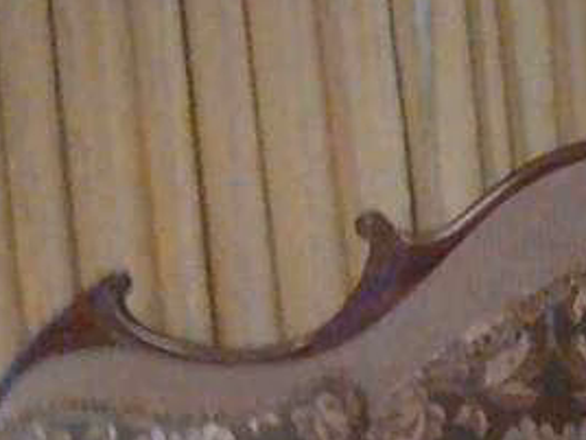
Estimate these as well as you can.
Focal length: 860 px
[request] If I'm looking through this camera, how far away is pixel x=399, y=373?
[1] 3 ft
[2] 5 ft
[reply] [2] 5 ft
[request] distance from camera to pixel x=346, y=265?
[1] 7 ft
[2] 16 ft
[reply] [1] 7 ft
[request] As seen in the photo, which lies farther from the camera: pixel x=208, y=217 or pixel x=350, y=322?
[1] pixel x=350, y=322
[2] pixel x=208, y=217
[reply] [2] pixel x=208, y=217
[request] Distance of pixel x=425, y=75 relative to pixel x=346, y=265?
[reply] 2 ft
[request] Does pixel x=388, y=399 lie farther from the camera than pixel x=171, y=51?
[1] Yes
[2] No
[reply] [2] No
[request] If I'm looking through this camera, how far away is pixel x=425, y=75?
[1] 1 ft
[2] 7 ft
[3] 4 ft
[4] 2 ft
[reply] [2] 7 ft
